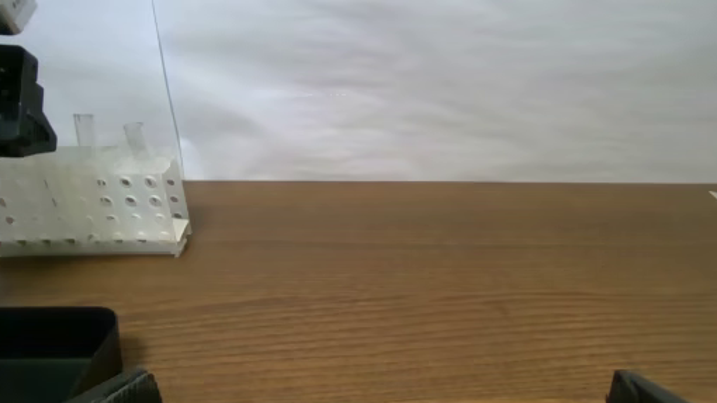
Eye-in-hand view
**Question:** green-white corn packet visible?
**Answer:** No.

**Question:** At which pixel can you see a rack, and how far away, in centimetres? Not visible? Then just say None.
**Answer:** x=75, y=204, 41.8 cm

